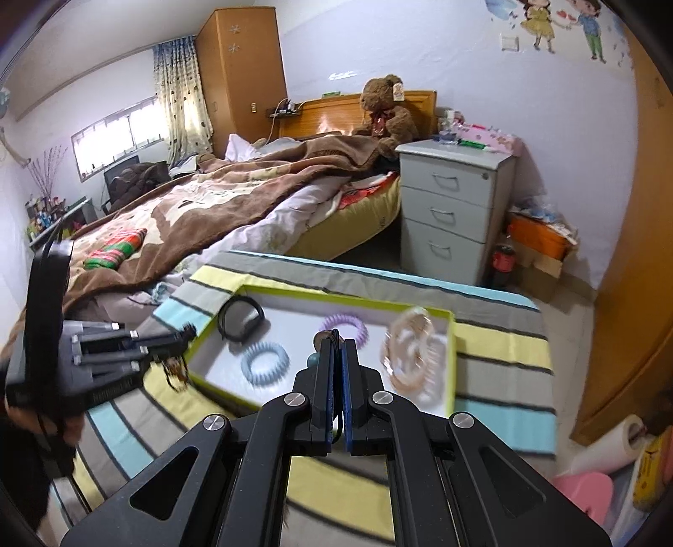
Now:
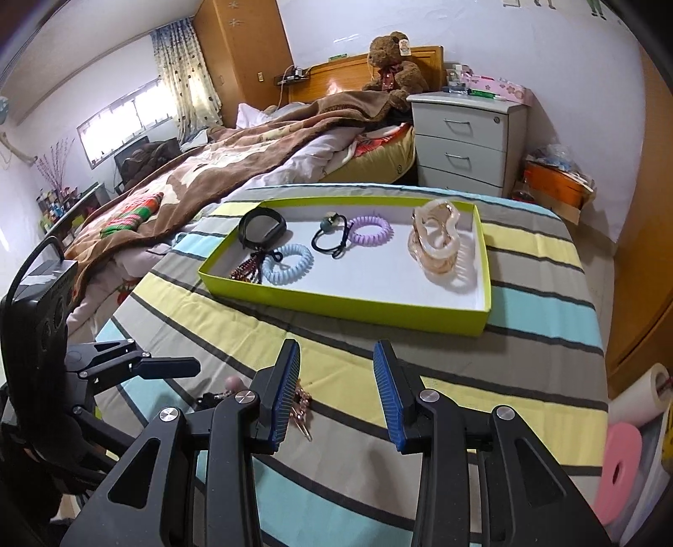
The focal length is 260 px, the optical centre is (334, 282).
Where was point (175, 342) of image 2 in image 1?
[161, 426]
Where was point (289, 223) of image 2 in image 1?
[267, 312]
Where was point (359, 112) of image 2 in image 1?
[347, 159]
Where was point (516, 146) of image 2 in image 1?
[502, 198]
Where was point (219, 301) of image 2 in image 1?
[200, 390]
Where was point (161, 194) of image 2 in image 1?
[144, 230]
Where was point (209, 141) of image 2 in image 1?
[197, 169]
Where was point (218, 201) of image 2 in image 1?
[199, 253]
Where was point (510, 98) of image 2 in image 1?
[500, 149]
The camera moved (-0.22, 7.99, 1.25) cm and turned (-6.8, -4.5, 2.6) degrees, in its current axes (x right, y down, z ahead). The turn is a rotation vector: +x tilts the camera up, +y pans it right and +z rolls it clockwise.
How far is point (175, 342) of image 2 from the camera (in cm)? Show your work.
Same point in image 1: (161, 426)
Lens distortion: too large to triangulate
Depth by eye ~ 23.1 cm
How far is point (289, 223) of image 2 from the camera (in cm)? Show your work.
Same point in image 1: (267, 312)
Lens distortion: small
With the camera's turn undone = (267, 312) rotated by (6.8, 4.5, -2.6) degrees = (289, 283)
Parallax in y = 283 - 223 = 60 px
Pixels from centre = 283 - 282 = 1 px
Depth = (focal length * move down - pixels from centre * move ahead) / parallax = (260 * 7.99 - 1 * 1.25) / 60 = (2077.4 - 1.25) / 60 = 2076.15 / 60 = 34.6 cm
